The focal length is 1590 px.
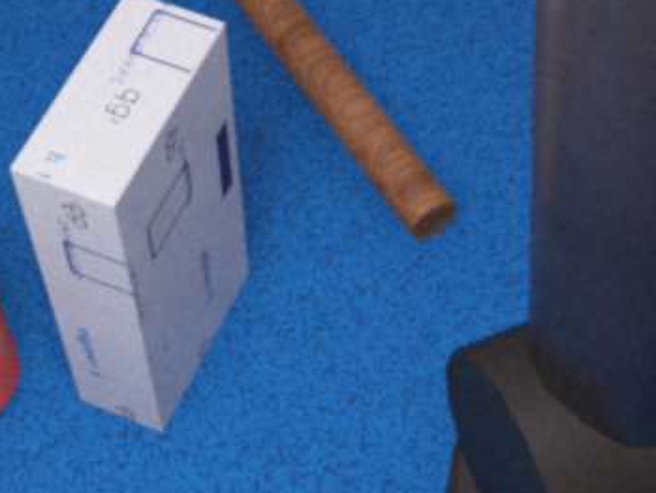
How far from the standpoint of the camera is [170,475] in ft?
2.220

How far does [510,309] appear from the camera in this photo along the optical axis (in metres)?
0.718

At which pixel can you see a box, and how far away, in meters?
(140, 207), 0.561 meters

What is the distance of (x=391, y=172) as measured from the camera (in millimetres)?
729

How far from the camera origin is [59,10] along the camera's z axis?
81.3cm

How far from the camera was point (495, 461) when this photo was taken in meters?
0.577

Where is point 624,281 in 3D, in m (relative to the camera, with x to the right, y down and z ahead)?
(0.088, 0.010, 0.473)

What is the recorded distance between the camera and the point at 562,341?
512 mm

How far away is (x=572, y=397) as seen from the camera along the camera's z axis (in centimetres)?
52.9

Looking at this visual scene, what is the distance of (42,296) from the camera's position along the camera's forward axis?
0.723 m
